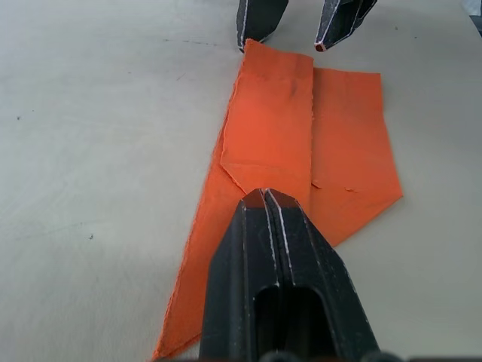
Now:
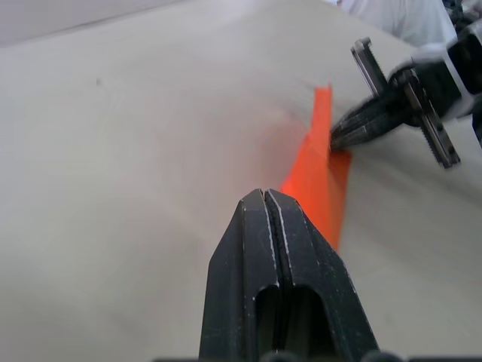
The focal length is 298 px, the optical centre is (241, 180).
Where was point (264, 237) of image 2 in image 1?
on the gripper
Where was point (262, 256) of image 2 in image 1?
on the gripper
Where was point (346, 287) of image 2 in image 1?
on the gripper
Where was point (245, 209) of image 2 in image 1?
on the gripper
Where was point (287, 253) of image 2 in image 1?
on the gripper
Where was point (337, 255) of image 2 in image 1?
on the gripper
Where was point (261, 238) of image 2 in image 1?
on the gripper
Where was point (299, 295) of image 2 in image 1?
on the gripper
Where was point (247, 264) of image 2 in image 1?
on the gripper
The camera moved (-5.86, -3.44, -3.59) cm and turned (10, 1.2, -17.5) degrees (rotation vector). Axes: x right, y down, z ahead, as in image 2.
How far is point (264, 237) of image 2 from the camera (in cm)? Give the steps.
In image 1: it moves with the camera, so can't triangulate
Estimated depth ≈ 6.7 cm
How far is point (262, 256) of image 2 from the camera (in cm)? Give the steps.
In image 1: it moves with the camera, so can't triangulate
Estimated depth ≈ 6.4 cm
